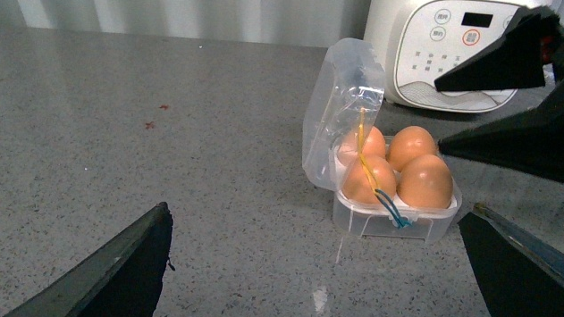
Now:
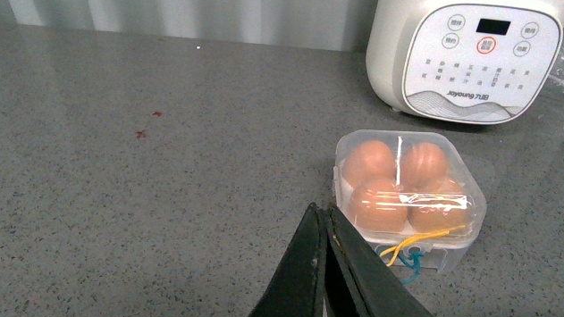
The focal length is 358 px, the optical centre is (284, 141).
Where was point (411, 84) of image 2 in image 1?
[403, 75]
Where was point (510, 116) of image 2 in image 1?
[497, 104]
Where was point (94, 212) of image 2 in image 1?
[109, 194]
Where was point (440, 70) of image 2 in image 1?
[429, 61]
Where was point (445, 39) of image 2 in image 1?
[433, 32]
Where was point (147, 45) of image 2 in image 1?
[151, 45]
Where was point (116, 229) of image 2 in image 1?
[130, 208]
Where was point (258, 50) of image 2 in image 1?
[258, 48]
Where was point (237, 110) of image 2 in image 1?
[239, 103]
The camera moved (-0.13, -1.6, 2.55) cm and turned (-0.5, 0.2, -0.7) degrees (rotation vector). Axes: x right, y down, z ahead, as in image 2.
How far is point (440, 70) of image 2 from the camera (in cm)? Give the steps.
Match in image 1: (429, 61)
Lens distortion: small
Corrected for the turn = (429, 61) rotated by (0.5, -0.2, 0.7) degrees = (429, 60)
Parallax in x = 429 - 440 = -11 px
Pixels from centre = 429 - 284 = 145 px
Depth = (focal length · move right - pixels from centre · move ahead) / parallax = (358 · (-0.13) - 145 · 2.55) / (-11) = (-46.54 - 369.75) / (-11) = -416.29 / (-11) = 37.8 cm
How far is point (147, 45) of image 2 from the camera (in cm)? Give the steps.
Match in image 1: (151, 45)
Lens distortion: small
Corrected for the turn = (151, 45) rotated by (0.5, -0.2, 0.7) degrees = (150, 40)
Parallax in y = 40 - 45 = -5 px, too small to triangulate
Depth by eye ≈ 65.8 cm
